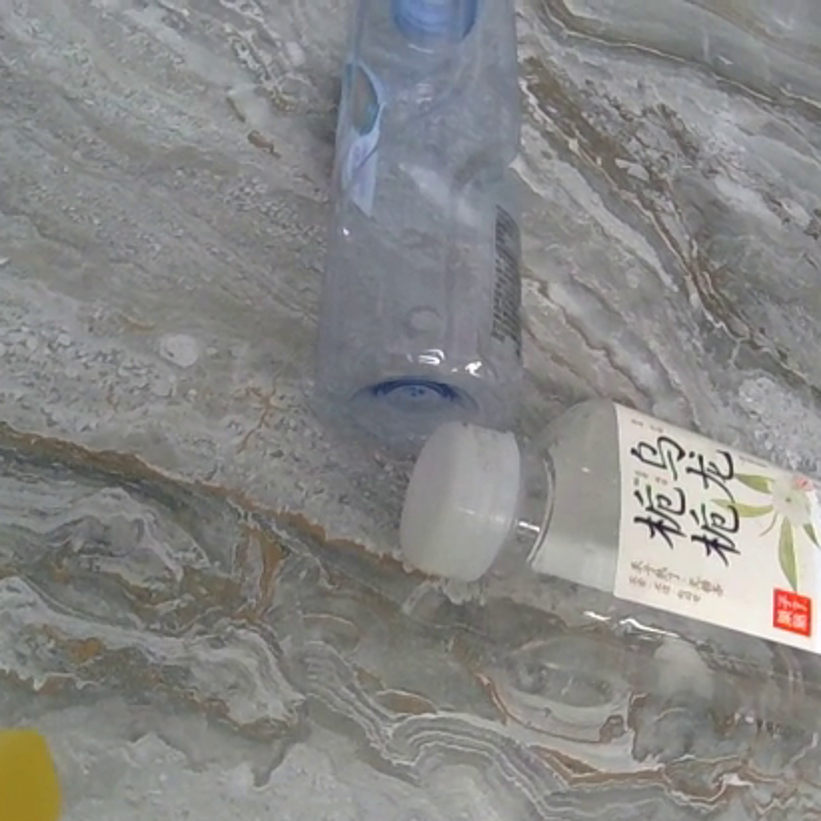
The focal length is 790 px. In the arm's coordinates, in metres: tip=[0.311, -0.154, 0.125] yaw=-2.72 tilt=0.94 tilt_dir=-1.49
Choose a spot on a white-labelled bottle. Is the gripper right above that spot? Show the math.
White-labelled bottle: pixel (702, 542)
Spot straight below the gripper: (252, 802)
Error right in the image ≈ 0.100 m
Error up in the image ≈ 0.061 m
Image right, in the arm's axes = (cos(yaw), sin(yaw)) = (cos(-2.72), sin(-2.72)) = (-0.912, -0.409)
Image up, in the arm's axes = (-sin(yaw), cos(yaw)) = (0.409, -0.912)
Move = error right × image right + error up × image up = 0.100 × (-0.912, -0.409) + 0.061 × (0.409, -0.912) = (-0.066, -0.097) m
Goal = tip + move = (0.311, -0.154) + (-0.066, -0.097) = (0.245, -0.251) m
Distance to move = √((-0.066)² + (-0.097)²) = 0.117 m
Lined up (within 0.02 m)? 0.117 ≥ 0.02, so no
